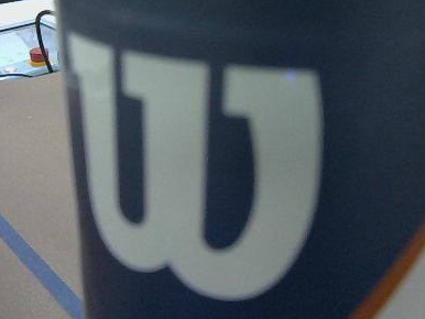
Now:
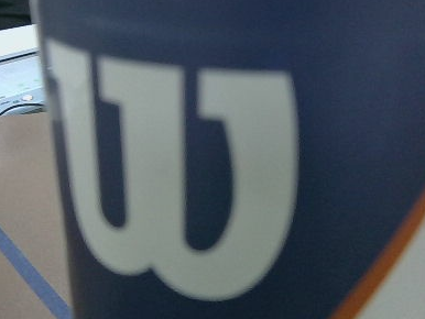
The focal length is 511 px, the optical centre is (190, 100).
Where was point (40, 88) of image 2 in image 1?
[24, 61]
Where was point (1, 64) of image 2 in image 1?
out of view
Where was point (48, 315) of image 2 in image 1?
[22, 266]
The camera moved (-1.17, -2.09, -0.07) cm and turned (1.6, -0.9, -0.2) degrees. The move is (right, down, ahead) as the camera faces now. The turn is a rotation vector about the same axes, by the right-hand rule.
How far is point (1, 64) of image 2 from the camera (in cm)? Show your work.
Same point in image 1: out of view, so can't triangulate
Estimated depth ≈ 89.9 cm
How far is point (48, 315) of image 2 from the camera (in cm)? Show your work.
Same point in image 1: (22, 266)
Lens distortion: small
Corrected for the turn = (22, 266) rotated by (-1.6, 0.9, 0.2) degrees = (29, 280)
Parallax in y = 280 − 315 = -35 px
Pixels from centre = 280 − 100 = 180 px
Depth = (focal length × move down − pixels from centre × move ahead) / parallax = (511 × (-2.09) − 180 × (-0.07)) / (-35) = (-1067.99 − (-12.6)) / (-35) = -1055.39 / (-35) = 30.2 cm
